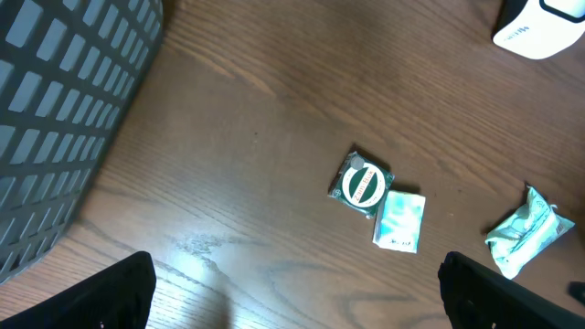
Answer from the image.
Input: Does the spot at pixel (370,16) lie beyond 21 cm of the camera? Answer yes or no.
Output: yes
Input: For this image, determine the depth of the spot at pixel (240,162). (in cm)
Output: Estimated at 38.5 cm.
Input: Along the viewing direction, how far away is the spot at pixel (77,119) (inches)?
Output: 9.9 in, roughly.
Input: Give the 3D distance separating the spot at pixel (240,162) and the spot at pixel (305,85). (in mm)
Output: About 133 mm apart.
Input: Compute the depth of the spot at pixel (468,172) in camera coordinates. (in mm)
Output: It's about 420 mm away.
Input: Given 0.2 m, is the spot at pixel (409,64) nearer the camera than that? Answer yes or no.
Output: no
